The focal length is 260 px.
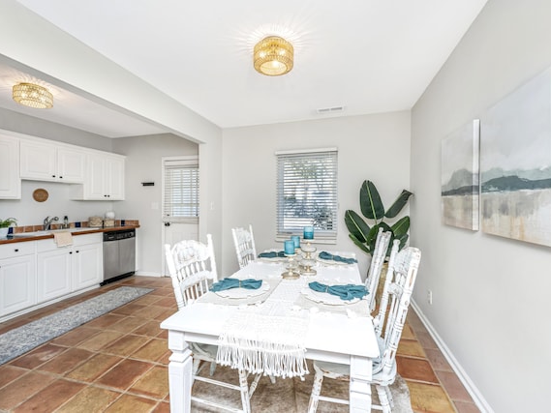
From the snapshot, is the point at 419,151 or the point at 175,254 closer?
the point at 175,254

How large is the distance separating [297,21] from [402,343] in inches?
112

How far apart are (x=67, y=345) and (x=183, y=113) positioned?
2.78 meters

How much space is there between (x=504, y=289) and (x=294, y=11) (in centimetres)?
213

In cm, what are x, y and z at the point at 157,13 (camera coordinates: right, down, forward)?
(-80, -130, 176)

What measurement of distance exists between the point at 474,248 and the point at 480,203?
34cm

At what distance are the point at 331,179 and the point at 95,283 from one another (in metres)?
3.94

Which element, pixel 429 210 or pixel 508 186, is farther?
pixel 429 210

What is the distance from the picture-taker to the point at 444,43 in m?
2.13

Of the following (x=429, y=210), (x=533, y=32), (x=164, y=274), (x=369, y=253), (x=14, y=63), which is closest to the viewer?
(x=533, y=32)

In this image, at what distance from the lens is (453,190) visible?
211 centimetres

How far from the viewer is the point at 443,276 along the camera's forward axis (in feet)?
7.91

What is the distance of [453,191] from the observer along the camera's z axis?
83.3 inches

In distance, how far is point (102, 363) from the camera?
7.05 ft

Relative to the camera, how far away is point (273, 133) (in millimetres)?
4169

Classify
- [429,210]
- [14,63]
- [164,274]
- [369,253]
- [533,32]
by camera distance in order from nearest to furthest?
[533,32] → [14,63] → [429,210] → [369,253] → [164,274]

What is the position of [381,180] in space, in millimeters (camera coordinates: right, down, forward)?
(1484, -368, 3752)

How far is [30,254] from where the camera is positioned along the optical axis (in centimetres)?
311

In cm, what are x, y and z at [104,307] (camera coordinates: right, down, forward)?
(-217, 128, 329)

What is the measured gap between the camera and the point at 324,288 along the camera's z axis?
1665 mm

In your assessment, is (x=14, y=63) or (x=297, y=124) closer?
(x=14, y=63)

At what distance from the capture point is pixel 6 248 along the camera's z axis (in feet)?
9.39

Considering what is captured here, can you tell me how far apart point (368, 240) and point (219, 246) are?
230 centimetres
